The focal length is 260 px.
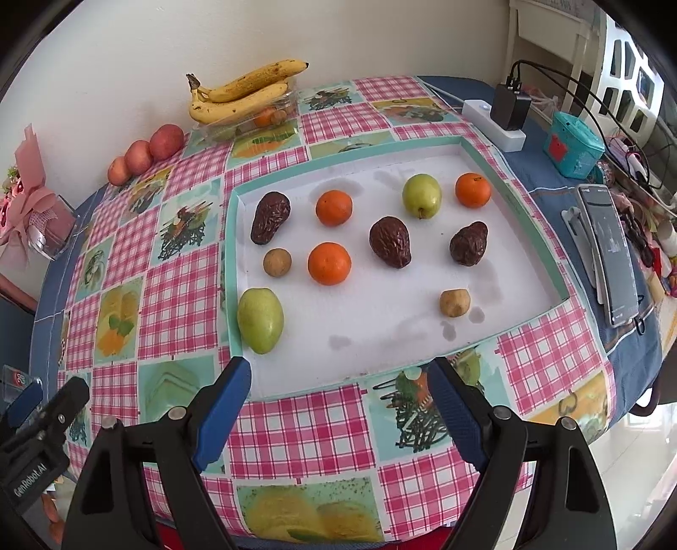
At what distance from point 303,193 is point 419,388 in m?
0.237

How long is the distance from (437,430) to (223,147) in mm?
489

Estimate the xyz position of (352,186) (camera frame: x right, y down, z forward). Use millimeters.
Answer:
(17, -117, 277)

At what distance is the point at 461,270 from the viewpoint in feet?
0.714

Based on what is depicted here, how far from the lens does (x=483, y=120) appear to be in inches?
11.36

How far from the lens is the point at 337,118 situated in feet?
1.125

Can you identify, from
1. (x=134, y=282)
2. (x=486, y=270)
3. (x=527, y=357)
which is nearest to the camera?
(x=527, y=357)

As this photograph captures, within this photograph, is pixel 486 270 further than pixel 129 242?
No

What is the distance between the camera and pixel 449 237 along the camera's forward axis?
23.3 cm

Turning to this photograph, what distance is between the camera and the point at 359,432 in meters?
0.178

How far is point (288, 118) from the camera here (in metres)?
0.365

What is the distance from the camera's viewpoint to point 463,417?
0.233 ft

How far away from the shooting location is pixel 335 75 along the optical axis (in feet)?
1.328

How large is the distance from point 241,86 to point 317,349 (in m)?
0.430

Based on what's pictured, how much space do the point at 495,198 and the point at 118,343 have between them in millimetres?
494

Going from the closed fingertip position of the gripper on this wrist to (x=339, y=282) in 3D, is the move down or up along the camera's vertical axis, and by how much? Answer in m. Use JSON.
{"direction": "up", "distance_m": 0.043}

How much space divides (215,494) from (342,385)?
16.2 cm

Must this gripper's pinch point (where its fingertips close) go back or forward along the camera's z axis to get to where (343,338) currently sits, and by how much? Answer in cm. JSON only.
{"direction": "forward", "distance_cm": 8.1}

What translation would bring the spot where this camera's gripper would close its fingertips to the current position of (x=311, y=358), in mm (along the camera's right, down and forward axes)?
(-23, 19, 78)

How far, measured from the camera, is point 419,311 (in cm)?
21.0

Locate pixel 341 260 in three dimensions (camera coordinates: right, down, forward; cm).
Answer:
(0.3, -2.4, 20.9)

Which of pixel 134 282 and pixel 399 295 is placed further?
pixel 134 282

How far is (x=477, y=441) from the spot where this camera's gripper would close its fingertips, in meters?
0.081

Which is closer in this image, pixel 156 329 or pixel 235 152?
pixel 156 329

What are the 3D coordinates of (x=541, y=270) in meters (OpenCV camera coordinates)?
(0.200, -0.020, 0.197)

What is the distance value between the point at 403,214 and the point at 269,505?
0.298 metres

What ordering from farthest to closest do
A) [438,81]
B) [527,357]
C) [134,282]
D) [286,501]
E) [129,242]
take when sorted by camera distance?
[438,81]
[129,242]
[134,282]
[527,357]
[286,501]
